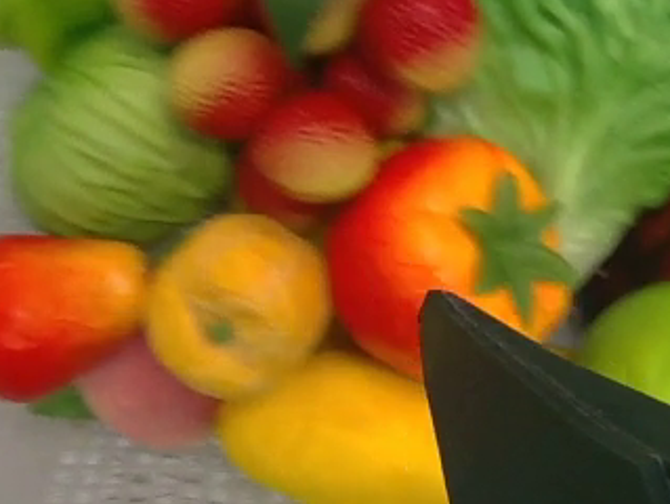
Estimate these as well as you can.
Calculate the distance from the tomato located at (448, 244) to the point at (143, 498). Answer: around 21.6 cm
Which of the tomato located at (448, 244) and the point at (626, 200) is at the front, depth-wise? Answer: the tomato located at (448, 244)
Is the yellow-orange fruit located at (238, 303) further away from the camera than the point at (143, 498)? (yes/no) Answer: no
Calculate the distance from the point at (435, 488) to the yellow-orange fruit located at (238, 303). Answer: around 9.1 cm
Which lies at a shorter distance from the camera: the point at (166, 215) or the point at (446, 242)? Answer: the point at (446, 242)
